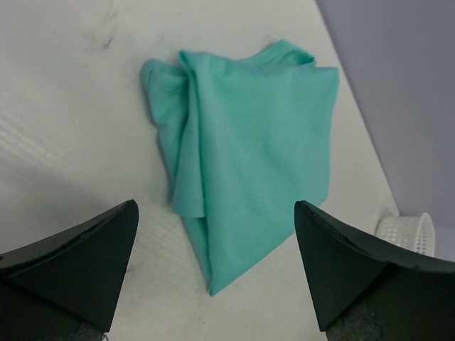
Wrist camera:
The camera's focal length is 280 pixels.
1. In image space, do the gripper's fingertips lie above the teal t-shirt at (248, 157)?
No.
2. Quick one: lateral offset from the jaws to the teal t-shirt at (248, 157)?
Right by 1.0 inches.
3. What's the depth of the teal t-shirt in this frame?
10.9 inches.
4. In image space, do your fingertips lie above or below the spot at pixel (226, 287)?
Above.
